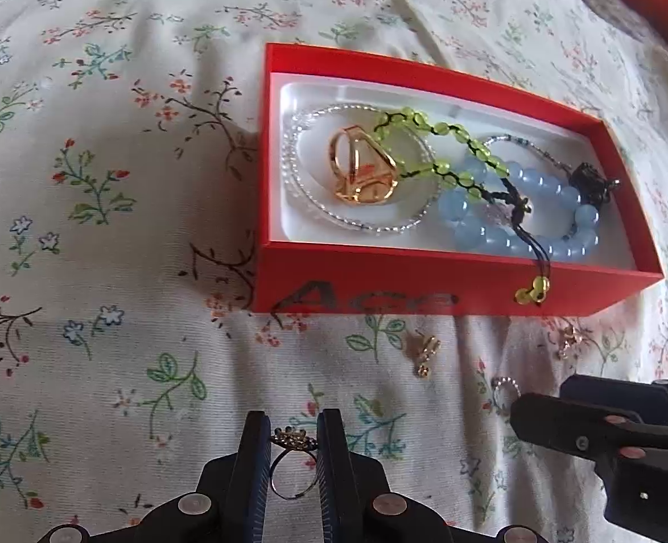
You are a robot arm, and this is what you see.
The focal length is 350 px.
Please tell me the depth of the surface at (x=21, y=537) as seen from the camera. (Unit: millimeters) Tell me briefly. Approximately 90mm.
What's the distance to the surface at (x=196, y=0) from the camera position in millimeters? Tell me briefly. Around 242mm.
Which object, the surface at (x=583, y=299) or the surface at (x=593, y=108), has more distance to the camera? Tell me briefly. That would be the surface at (x=593, y=108).
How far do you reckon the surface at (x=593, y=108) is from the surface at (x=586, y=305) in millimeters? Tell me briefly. Just about 231mm.
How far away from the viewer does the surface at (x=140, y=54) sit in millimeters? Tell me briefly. 193mm.
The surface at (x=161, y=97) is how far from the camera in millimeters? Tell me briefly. Depth: 183mm.
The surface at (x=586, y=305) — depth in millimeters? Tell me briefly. I'd estimate 179mm.
